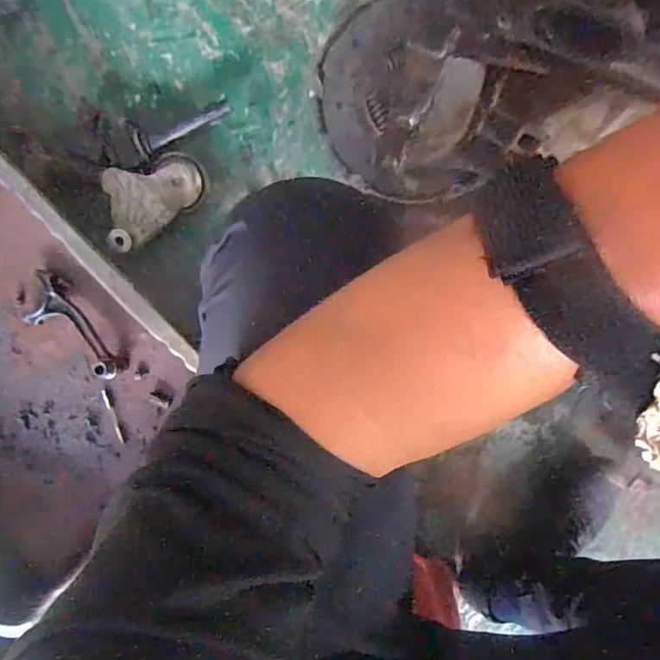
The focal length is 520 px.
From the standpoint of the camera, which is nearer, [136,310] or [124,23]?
[136,310]

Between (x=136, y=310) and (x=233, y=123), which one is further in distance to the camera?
(x=233, y=123)

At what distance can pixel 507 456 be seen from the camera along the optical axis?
68.0 cm

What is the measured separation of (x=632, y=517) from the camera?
2.175 ft

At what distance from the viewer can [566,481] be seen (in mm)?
668

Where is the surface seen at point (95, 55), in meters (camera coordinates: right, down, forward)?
(-0.293, -0.335, 0.678)

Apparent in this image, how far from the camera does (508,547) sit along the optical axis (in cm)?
66.0

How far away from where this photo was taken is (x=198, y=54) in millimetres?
683

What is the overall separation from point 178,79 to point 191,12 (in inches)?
3.29

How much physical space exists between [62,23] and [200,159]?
24.1 cm

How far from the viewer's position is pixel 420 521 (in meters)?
0.66

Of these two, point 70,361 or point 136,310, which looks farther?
point 70,361

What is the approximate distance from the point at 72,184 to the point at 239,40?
10.78 inches

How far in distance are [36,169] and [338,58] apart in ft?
1.20

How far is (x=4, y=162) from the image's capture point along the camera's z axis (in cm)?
58.1

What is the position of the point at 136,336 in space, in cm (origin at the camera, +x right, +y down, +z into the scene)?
(-25.7, 1.1, 67.8)

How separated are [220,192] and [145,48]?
0.20 metres

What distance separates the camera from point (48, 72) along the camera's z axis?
665 millimetres

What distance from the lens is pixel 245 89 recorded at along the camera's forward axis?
0.68 m

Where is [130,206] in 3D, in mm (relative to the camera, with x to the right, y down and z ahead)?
(-242, -145, 637)

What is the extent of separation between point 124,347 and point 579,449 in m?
0.61
